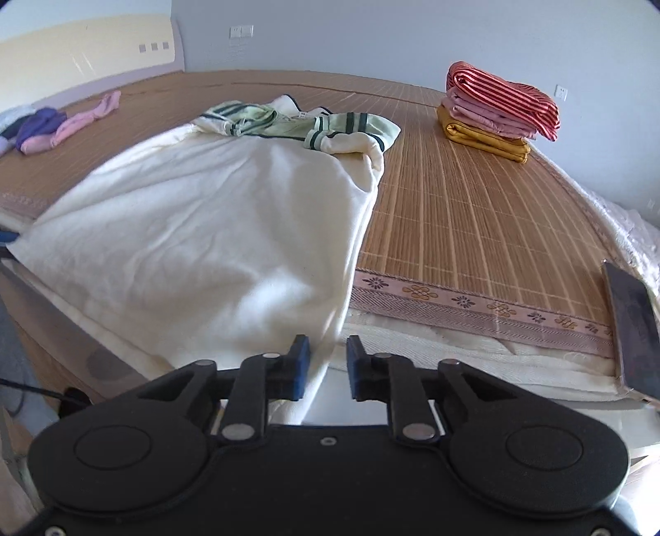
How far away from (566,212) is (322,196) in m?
0.348

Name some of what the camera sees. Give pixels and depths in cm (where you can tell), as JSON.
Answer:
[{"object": "headboard", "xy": [83, 54]}, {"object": "shirt", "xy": [206, 227], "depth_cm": 23.5}]

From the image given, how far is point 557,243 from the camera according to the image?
26.2 centimetres

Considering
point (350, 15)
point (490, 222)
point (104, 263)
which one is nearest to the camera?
point (104, 263)

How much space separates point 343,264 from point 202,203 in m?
0.150

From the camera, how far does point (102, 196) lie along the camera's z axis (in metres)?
0.269

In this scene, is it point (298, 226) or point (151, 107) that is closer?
point (298, 226)

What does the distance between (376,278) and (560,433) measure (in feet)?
0.540

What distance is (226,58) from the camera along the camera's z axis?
158.8 cm

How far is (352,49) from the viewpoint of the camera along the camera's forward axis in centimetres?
143.6

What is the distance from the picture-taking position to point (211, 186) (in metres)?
0.283

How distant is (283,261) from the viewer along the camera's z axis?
0.209 meters

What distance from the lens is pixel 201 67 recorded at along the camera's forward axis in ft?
5.390

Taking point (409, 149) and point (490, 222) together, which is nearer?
point (490, 222)

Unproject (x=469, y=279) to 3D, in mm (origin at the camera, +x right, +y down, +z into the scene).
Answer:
(107, 9, 211)

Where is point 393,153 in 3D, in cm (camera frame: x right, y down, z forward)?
(9.2, -15.6, 38.9)

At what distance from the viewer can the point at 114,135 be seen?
0.453m

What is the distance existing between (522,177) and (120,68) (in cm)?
194.2
